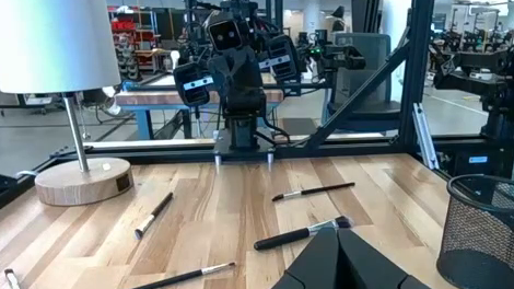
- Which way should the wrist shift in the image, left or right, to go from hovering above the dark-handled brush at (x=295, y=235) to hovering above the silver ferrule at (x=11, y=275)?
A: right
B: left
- B
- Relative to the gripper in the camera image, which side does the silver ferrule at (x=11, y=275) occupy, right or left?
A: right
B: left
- B
